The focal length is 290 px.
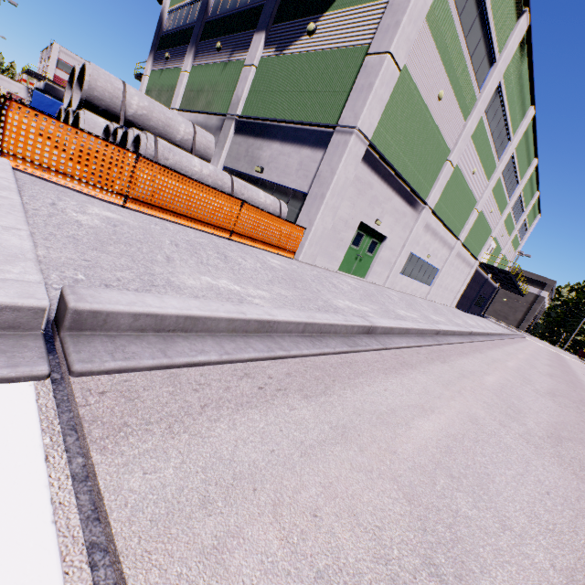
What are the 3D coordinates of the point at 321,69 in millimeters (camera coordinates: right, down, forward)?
(1177, -9133, 11953)

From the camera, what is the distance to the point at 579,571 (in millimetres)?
1995

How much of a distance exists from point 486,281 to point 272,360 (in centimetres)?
3962

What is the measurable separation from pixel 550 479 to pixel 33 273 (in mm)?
5215

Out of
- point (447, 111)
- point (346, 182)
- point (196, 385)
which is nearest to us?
point (196, 385)

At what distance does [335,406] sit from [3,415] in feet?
7.40

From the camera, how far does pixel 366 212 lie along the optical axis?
13.2 m

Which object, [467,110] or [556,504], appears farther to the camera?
[467,110]

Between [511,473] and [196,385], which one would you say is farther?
[511,473]

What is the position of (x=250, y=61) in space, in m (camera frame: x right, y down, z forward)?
(-2.12, -11.77, 14.92)

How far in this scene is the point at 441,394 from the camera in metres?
4.20

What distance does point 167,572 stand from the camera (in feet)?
3.59

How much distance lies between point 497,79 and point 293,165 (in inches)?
488

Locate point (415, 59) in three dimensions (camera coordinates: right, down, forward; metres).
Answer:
(4.60, -8.70, 10.94)

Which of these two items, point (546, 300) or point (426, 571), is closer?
point (426, 571)

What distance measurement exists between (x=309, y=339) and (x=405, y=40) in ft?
37.9

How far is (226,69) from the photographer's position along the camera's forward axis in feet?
55.2

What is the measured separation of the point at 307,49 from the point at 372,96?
4.98 meters

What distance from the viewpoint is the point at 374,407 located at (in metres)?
3.00

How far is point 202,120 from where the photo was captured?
17984mm

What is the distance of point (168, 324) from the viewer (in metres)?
2.50

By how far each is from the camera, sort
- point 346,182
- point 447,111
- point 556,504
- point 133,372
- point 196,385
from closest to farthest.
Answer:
1. point 133,372
2. point 196,385
3. point 556,504
4. point 346,182
5. point 447,111

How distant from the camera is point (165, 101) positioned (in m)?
22.0
